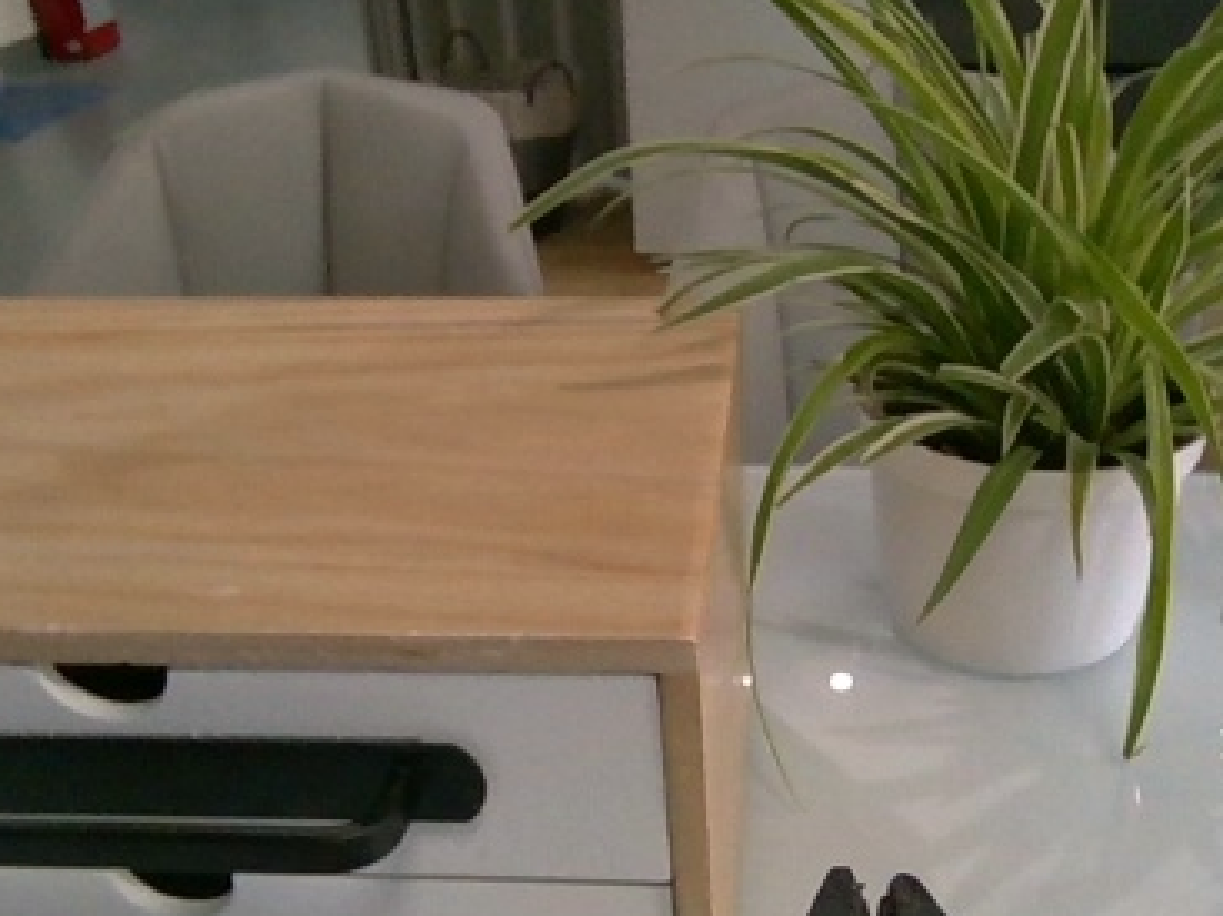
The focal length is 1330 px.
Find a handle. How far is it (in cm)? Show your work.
Position in the image: (188, 814)
Edge pixels: (143, 876), (145, 740)
Size in pixels = √((145 - 143)² + (876 - 740)²) = 136 px
Actual size ≈ 4.0 cm
Depth = focal length × actual size / size in pixels = 1330 × 4.0 / 136 = 39.1 cm
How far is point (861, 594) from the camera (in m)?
0.787
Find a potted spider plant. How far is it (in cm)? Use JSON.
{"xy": [1041, 271], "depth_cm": 59.9}
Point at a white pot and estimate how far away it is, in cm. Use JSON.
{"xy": [1018, 614], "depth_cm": 67.3}
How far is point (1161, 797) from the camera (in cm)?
63.2
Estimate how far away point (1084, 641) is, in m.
0.691
